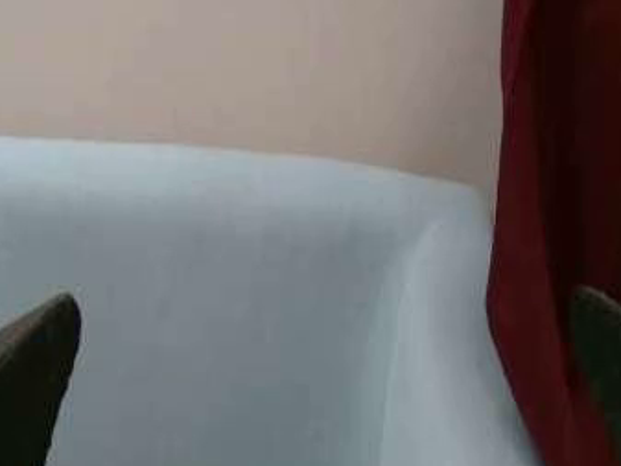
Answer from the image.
Tell me the distance from the viewpoint to the point at <10, 161>. About 63.2 centimeters from the camera.
I want to know how far the point at <163, 102> is from the camera. Its depth is about 70.9 centimeters.
The point at <72, 256> closer than 30 centimeters to the lens? (yes/no) no
Could you work out the distance between the point at <183, 161> and the point at <2, 196>? 19.4 centimeters
What is the depth value of the point at <402, 34>? Depth: 69.2 centimeters.
